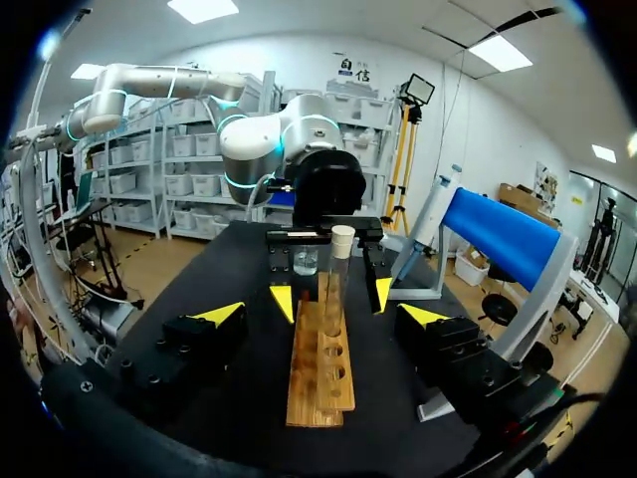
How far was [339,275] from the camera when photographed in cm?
20.2

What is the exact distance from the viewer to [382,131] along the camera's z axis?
6.586ft

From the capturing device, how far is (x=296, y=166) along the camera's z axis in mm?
276

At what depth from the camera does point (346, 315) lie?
15.08 inches

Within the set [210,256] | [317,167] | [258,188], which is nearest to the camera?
[317,167]

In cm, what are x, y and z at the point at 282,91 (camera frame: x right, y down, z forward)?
(-45.0, -156.4, 191.0)

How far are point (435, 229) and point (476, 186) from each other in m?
2.935

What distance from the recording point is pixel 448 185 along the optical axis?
28.6cm

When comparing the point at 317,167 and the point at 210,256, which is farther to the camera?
the point at 210,256

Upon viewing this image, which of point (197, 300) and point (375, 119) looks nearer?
point (197, 300)

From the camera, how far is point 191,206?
7.150 feet

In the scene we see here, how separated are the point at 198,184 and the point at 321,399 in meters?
2.217

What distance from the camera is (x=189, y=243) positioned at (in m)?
2.047

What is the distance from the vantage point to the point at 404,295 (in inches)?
17.02

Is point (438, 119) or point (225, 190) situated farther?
point (438, 119)

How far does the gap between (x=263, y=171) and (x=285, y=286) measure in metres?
0.223

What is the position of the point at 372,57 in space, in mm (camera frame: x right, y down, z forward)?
(590, -2077, 1788)

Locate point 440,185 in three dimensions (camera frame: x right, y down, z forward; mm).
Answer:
(189, -76, 294)

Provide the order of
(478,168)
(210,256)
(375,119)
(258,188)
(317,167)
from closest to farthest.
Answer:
1. (317,167)
2. (258,188)
3. (210,256)
4. (375,119)
5. (478,168)

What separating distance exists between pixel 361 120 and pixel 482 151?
1999 millimetres

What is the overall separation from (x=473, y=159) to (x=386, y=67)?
5.491 feet

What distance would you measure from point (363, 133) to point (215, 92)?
4.299ft

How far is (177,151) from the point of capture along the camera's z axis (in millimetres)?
1733
